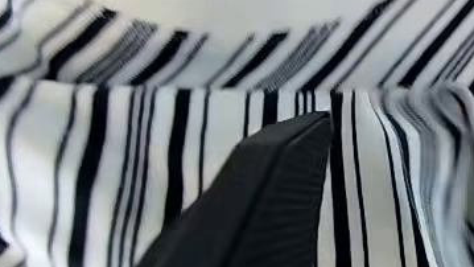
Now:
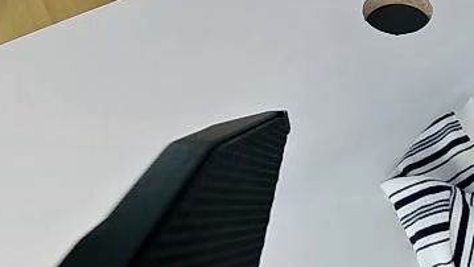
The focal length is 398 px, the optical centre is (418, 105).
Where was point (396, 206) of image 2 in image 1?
out of view
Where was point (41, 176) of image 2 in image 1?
out of view
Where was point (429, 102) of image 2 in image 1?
out of view
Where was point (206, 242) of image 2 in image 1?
on the gripper
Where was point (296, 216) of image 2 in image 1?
out of view
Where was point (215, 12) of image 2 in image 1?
out of view
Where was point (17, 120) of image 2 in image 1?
out of view
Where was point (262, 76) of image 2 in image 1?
out of view
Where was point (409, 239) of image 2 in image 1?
out of view
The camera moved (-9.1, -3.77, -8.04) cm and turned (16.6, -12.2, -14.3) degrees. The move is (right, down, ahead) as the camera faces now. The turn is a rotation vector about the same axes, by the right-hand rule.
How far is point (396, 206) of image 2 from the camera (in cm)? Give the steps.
Same point in image 1: out of view, so can't triangulate
Depth ~ 19.5 cm
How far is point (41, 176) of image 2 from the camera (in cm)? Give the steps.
Same point in image 1: out of view, so can't triangulate
Depth ~ 19.7 cm
